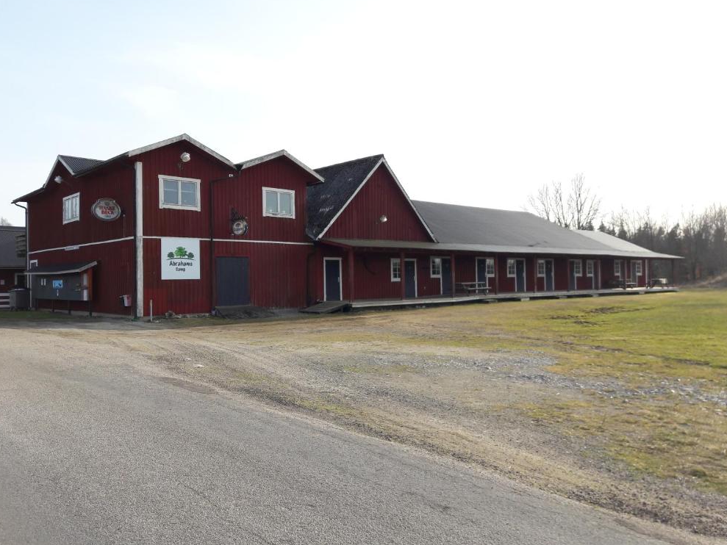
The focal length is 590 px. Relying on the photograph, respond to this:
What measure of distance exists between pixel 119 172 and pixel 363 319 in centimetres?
1090

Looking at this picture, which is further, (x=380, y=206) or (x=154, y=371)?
(x=380, y=206)

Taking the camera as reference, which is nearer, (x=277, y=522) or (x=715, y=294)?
(x=277, y=522)

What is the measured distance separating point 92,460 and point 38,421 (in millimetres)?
1845

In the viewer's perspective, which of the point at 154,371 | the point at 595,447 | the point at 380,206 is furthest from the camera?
the point at 380,206

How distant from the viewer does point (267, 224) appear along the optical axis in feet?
82.5

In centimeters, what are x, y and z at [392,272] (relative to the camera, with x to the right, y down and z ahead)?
(146, -2, 3016)

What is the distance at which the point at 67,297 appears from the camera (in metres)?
25.5

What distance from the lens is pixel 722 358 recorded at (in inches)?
466

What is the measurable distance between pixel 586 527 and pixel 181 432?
4116 mm

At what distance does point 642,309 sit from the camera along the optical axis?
81.3 feet

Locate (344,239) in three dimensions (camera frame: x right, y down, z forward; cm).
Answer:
(-89, -156, 2764)

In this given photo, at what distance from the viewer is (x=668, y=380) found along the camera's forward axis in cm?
970

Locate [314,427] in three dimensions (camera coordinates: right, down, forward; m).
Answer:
(-0.55, 1.74, 6.65)

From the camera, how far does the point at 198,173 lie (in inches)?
914

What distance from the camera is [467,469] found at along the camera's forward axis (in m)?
5.35

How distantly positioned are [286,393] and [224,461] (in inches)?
124

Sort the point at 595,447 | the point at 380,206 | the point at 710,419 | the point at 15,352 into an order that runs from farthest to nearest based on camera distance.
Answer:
the point at 380,206 → the point at 15,352 → the point at 710,419 → the point at 595,447

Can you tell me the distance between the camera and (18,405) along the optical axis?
24.9ft

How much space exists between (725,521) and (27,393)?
8.35m

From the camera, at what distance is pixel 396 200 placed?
1195 inches

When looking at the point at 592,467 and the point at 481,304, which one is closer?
the point at 592,467

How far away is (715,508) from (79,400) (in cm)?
726
